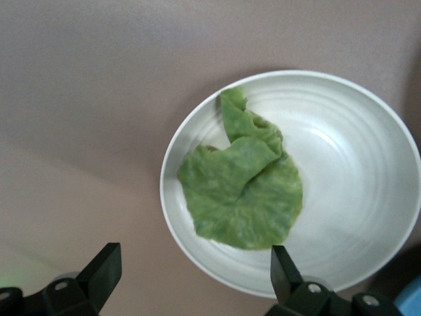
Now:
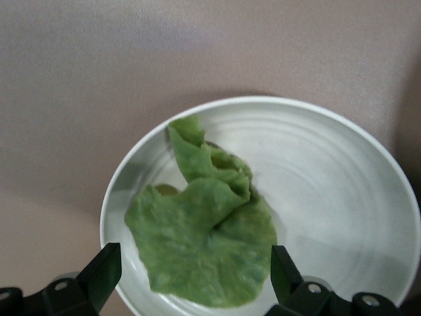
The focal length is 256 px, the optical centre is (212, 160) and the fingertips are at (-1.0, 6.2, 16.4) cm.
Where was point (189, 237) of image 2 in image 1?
[230, 188]
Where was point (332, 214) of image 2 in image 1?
[349, 171]
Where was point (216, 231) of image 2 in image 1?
[252, 184]
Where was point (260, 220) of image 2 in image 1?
[289, 173]
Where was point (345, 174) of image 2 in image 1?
[360, 136]
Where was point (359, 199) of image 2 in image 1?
[372, 158]
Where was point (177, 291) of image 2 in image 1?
[217, 236]
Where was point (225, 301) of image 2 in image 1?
[257, 244]
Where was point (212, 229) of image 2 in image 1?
[249, 182]
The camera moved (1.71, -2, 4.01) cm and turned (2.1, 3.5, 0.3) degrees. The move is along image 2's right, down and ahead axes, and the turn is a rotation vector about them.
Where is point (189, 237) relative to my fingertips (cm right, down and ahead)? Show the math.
In image 1: (230, 188)
Lens distortion: small
With the camera's turn undone = (230, 188) rotated by (-2.1, -3.5, -0.3) degrees = (215, 197)
Disparity in y = 197 − 237 = -40 px
Pixels from centre = 197 − 160 = 37 px
Depth = (focal length × move down − pixels from centre × move ahead) / disparity = (256 × (-2) − 37 × 4.01) / (-40) = (-512 − 148.37) / (-40) = -660.37 / (-40) = 16.5 cm
Right of the camera = (x − centre x) × depth / focal length = (189 − 212) × 16.5 / 256 = -1.5 cm
Down from the camera = (y − centre y) × depth / focal length = (237 − 160) × 16.5 / 256 = 5.0 cm
Offset = (right, down, depth) − fingertips = (-1.5, 5.0, 16.5) − (-1.0, 6.2, 16.4) = (-0.5, -1.2, 0.1) cm
Between the fingers? maybe
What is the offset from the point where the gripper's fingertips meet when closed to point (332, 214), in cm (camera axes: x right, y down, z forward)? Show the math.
In image 1: (349, 171)
Lens distortion: small
With the camera's turn undone = (349, 171) rotated by (-2.1, -3.5, -0.3) degrees = (330, 179)
Disparity in y = 179 − 214 = -35 px
Pixels from centre = 179 − 160 = 19 px
Depth = (focal length × move down − pixels from centre × move ahead) / disparity = (256 × (-2) − 19 × 4.01) / (-35) = (-512 − 76.19) / (-35) = -588.19 / (-35) = 16.8 cm
Right of the camera = (x − centre x) × depth / focal length = (332 − 212) × 16.8 / 256 = 7.9 cm
Down from the camera = (y − centre y) × depth / focal length = (214 − 160) × 16.8 / 256 = 3.5 cm
Offset = (right, down, depth) − fingertips = (7.9, 3.5, 16.8) − (-1.0, 6.2, 16.4) = (8.9, -2.7, 0.4) cm
Between the fingers? no
